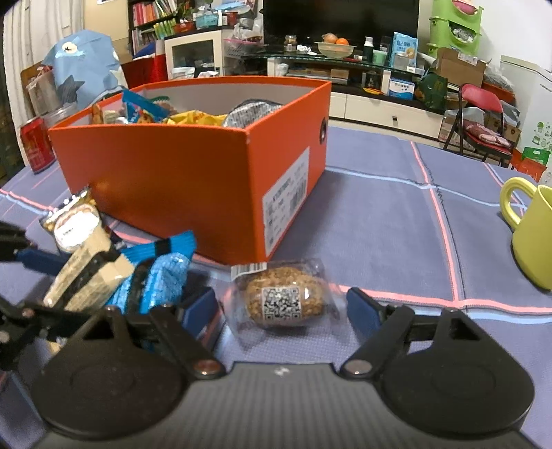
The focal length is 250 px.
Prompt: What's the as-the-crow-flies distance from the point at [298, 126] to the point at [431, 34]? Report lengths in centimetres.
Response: 190.8

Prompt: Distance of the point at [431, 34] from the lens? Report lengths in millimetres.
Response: 1164

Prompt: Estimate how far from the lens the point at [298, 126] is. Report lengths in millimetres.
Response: 164

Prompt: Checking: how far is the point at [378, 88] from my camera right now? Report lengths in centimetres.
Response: 124.9

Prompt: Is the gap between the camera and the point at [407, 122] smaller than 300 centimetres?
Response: yep

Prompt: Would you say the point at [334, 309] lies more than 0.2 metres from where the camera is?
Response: nope

